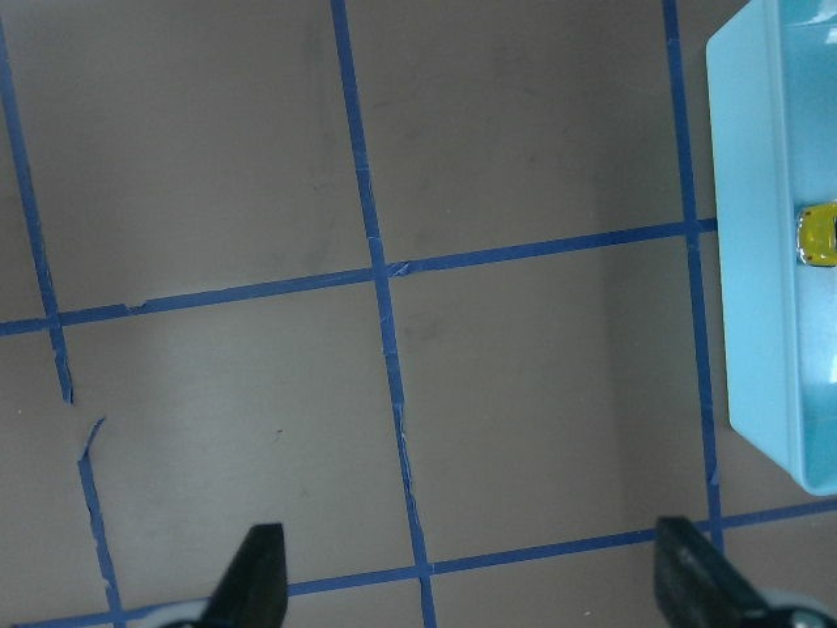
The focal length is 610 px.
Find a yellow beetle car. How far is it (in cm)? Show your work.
Location: (819, 236)
Endpoints: (816, 204), (816, 266)
Span in the image = 266 - 204 = 62 px
Physical span ≈ 4.4 cm
Depth = focal length · physical span / span in the image = 610 · 4.4 / 62 = 43.3 cm
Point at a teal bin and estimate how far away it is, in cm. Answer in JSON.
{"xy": [748, 262], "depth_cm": 41.5}
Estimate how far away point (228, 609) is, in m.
0.110
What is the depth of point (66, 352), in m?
0.455
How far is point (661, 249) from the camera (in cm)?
46.0
